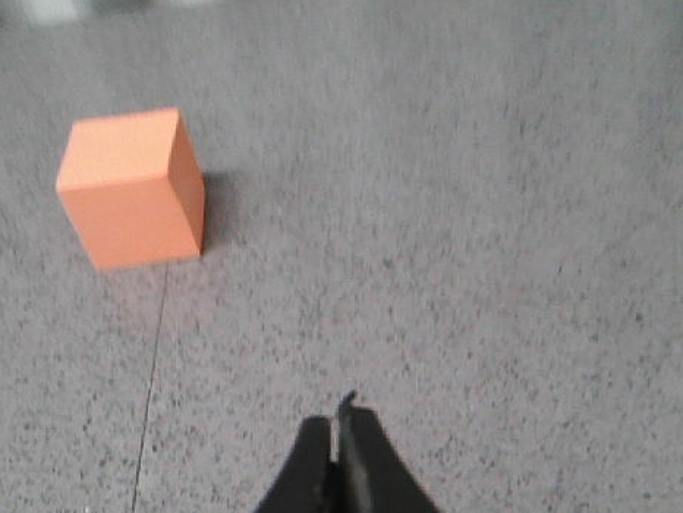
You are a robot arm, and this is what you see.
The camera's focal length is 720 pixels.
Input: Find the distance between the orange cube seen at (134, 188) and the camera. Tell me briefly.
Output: Approximately 37.2 cm.
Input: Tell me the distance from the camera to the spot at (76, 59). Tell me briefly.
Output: 58.7 cm, roughly.
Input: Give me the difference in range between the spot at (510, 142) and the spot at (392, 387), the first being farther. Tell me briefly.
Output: Roughly 11.9 cm.
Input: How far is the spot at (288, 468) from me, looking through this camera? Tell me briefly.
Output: Depth: 9.4 cm.
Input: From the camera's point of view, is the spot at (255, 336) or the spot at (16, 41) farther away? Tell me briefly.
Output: The spot at (16, 41) is farther.
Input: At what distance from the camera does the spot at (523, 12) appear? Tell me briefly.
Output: Estimated at 56.7 cm.
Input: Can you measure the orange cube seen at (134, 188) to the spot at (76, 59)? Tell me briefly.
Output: Close to 27.1 cm.
